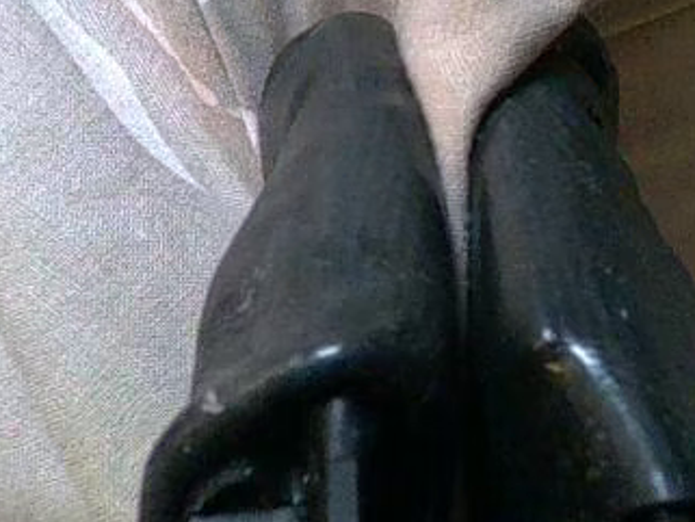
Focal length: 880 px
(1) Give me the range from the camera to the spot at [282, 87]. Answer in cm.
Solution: 8.2 centimetres
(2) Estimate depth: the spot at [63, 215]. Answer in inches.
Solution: 3.8 inches
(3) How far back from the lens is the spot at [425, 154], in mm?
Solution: 67 millimetres
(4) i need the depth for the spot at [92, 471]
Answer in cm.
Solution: 9.5 centimetres
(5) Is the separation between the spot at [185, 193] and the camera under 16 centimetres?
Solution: Yep
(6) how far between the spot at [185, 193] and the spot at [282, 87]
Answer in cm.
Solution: 2.0 centimetres
